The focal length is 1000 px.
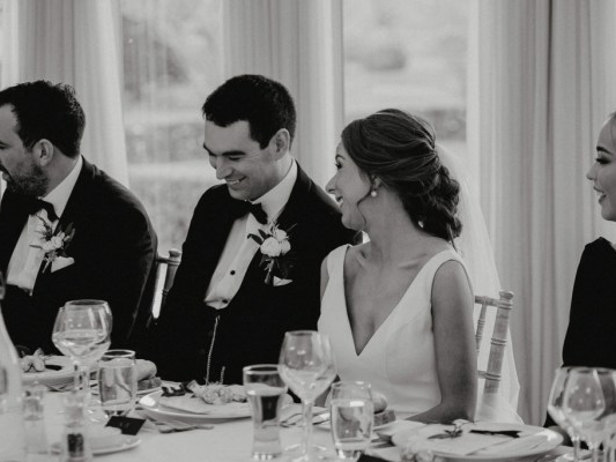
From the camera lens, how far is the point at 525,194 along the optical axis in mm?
4188

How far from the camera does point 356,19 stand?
4.69m

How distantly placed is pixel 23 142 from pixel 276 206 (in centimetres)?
119

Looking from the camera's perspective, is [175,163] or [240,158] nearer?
[240,158]

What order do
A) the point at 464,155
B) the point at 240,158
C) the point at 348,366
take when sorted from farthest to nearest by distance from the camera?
the point at 464,155
the point at 240,158
the point at 348,366

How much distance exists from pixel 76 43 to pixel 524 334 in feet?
9.19

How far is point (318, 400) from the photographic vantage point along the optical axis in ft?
9.12

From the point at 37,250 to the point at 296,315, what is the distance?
1230 mm

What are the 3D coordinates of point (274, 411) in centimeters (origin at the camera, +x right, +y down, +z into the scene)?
(-6, 33, 183)

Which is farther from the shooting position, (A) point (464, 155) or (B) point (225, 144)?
(A) point (464, 155)

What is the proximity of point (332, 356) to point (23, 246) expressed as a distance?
7.78 ft

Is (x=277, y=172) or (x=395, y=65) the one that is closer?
(x=277, y=172)

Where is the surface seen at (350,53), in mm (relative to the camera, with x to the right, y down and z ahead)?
(201, -835, 4709)

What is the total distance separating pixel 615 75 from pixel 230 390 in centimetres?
239

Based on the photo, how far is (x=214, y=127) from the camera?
3346 mm

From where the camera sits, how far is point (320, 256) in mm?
3207

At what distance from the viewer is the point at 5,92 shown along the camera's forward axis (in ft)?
13.0

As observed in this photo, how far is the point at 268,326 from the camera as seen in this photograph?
318cm

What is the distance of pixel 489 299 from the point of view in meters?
2.88

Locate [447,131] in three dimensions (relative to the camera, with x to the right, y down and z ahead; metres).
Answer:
(0.64, -0.46, 4.56)

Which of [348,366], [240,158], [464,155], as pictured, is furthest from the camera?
[464,155]

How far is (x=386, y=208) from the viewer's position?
111 inches

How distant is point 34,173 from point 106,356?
177 centimetres
